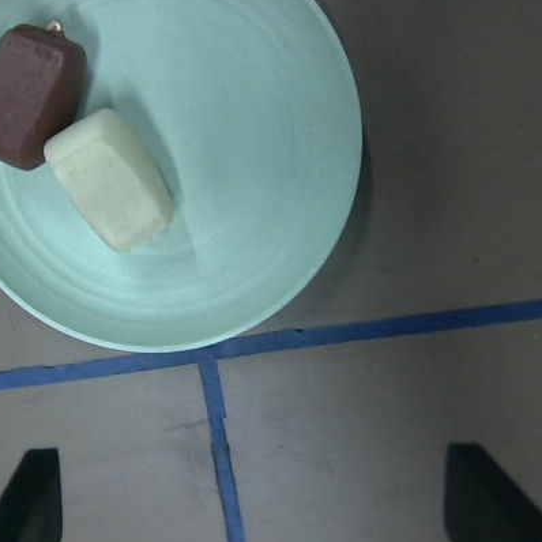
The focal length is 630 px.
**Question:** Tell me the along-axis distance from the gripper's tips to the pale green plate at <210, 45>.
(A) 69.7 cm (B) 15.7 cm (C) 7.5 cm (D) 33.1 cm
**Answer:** B

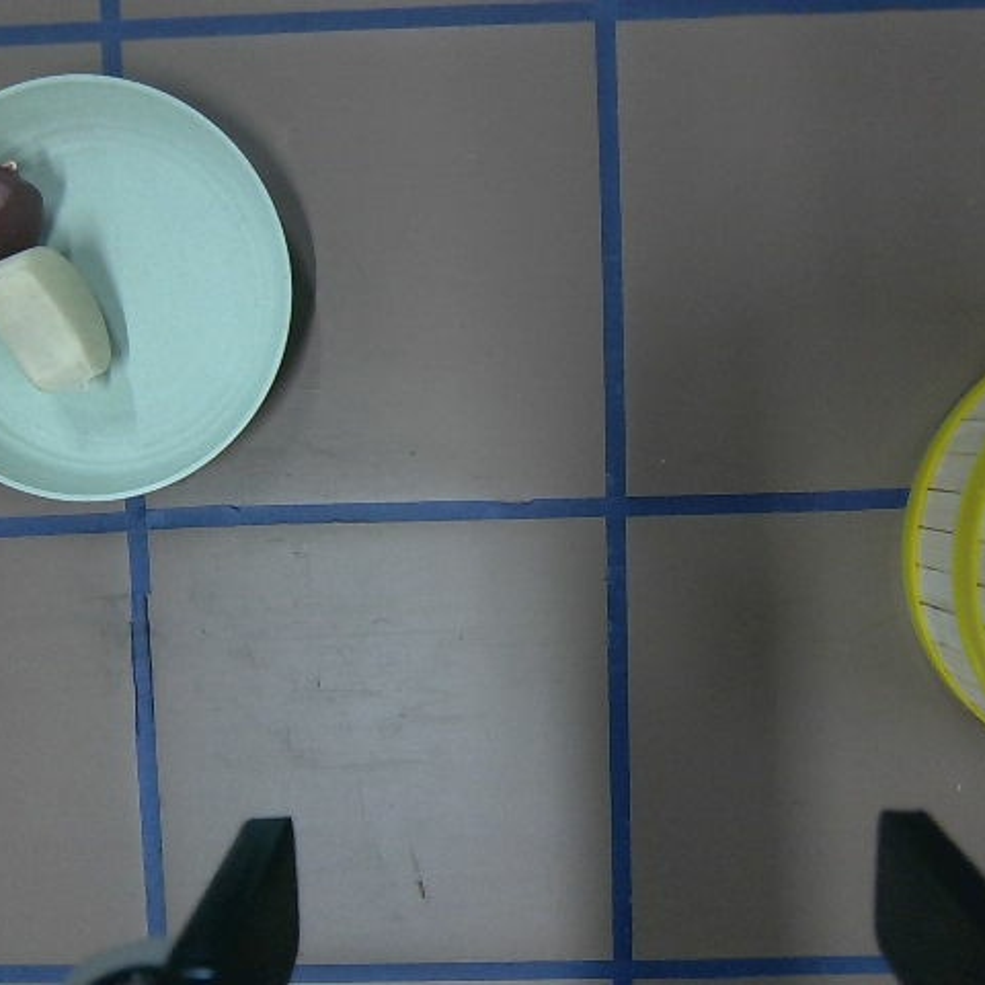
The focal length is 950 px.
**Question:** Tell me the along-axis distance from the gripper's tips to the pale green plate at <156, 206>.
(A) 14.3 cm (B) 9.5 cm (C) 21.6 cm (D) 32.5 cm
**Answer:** D

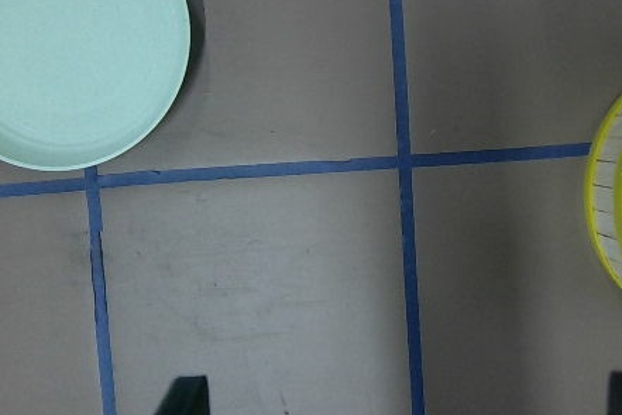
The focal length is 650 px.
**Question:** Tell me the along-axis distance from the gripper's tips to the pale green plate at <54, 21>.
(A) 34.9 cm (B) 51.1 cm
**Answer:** A

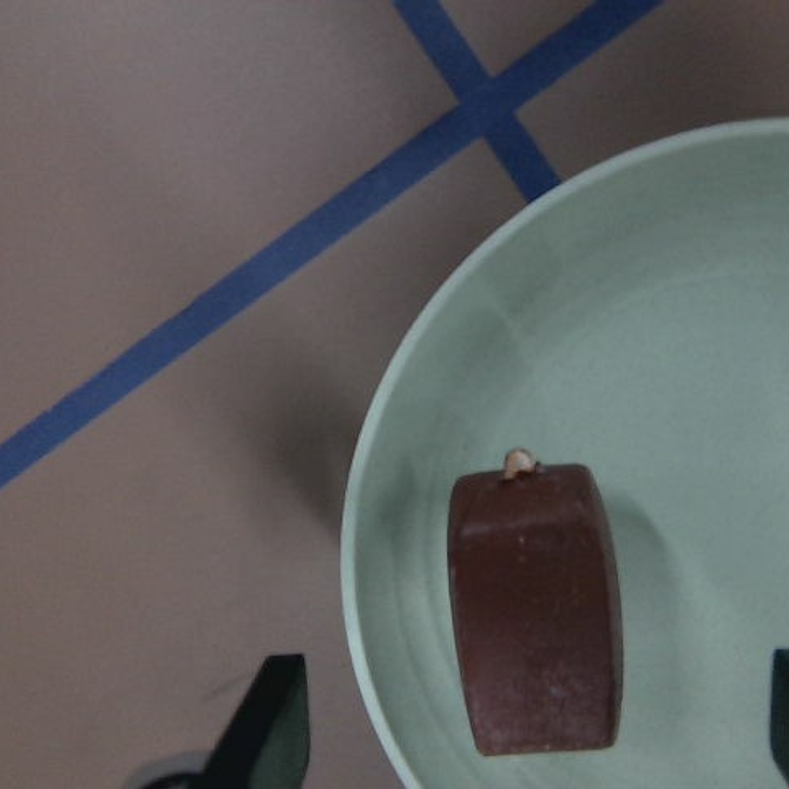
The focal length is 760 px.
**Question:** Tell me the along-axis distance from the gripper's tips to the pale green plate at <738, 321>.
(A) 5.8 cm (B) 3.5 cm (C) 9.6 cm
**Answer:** B

